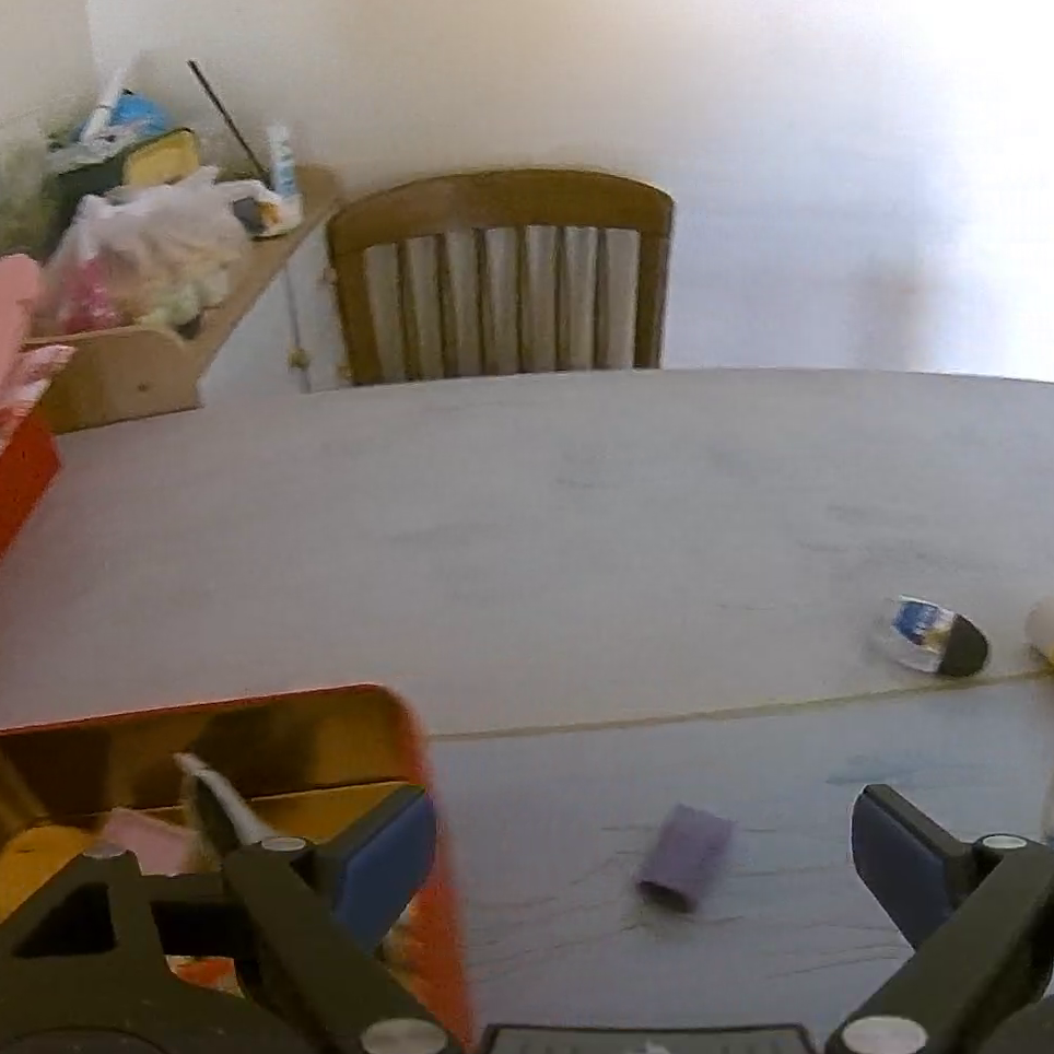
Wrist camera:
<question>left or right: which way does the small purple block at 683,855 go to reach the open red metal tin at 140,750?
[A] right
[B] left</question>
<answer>[B] left</answer>
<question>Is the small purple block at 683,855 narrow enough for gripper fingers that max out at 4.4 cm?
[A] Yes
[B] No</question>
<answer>[A] Yes</answer>
